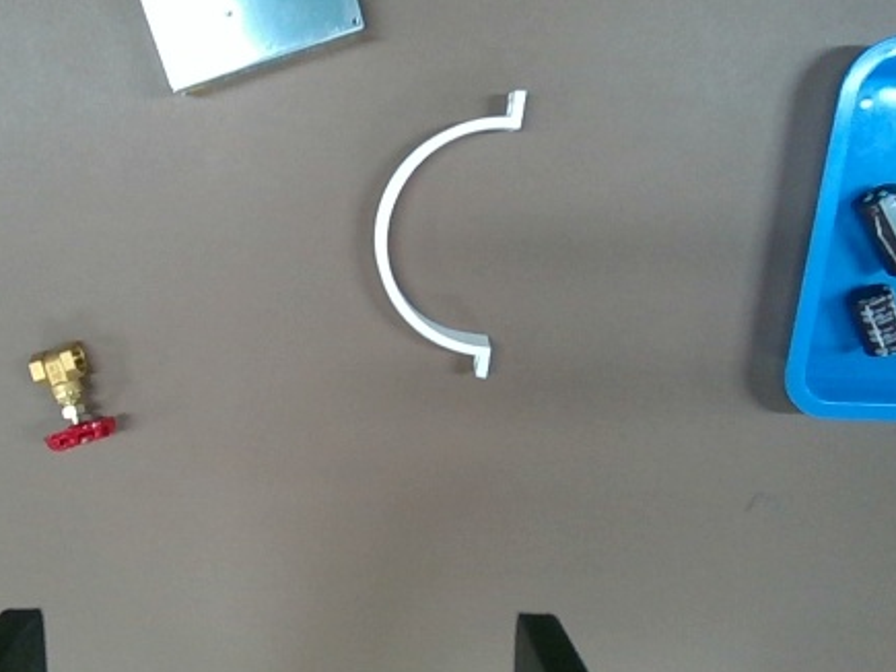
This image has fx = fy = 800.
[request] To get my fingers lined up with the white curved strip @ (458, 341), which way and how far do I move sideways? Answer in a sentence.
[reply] Seen from the wrist camera, the white curved strip @ (458, 341) is offset from the fingertips by 10.1 centimetres right.
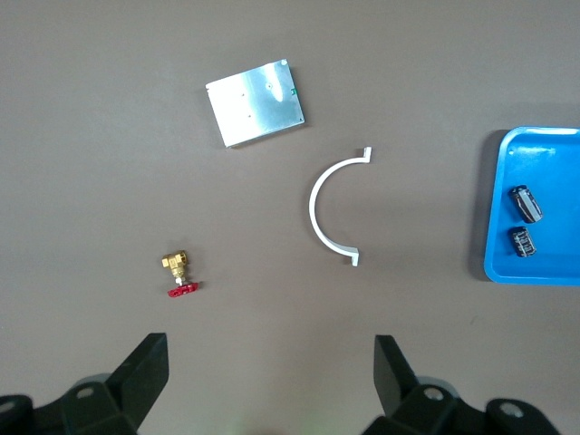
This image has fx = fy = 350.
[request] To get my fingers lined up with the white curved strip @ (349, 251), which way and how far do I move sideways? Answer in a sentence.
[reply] Seen from the wrist camera, the white curved strip @ (349, 251) is offset from the fingertips by 10.5 centimetres right.
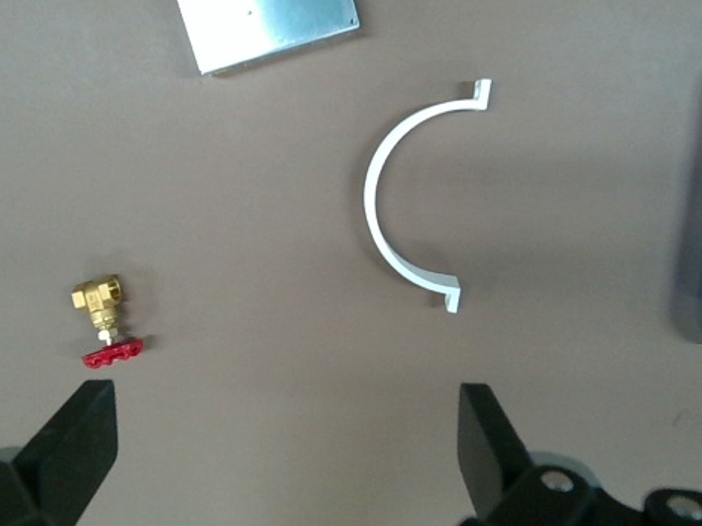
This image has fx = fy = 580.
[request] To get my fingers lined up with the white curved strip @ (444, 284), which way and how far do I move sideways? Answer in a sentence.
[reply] Seen from the wrist camera, the white curved strip @ (444, 284) is offset from the fingertips by 11.3 centimetres right.
